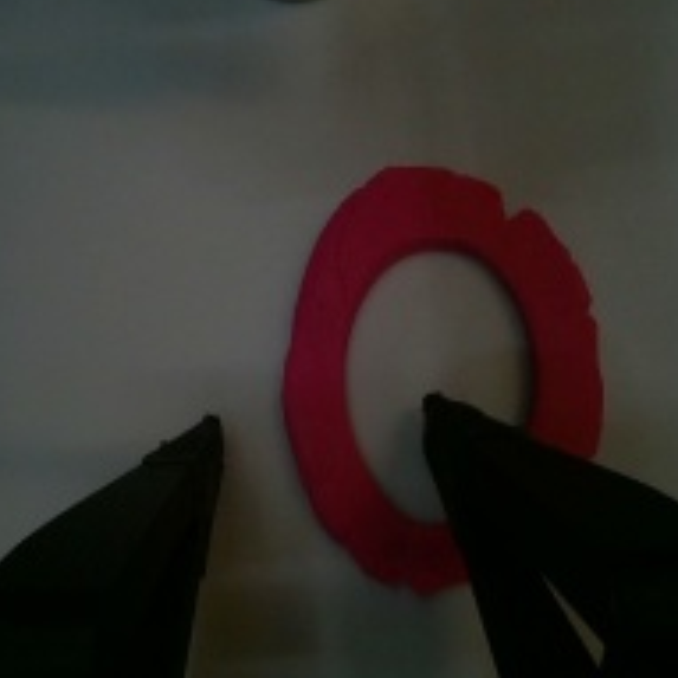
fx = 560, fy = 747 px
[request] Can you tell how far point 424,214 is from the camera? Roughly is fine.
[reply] about 0.16 m
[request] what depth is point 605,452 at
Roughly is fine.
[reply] about 0.16 m
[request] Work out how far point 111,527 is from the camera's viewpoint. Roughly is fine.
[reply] about 0.09 m
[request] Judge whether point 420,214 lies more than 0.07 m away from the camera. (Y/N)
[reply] Y
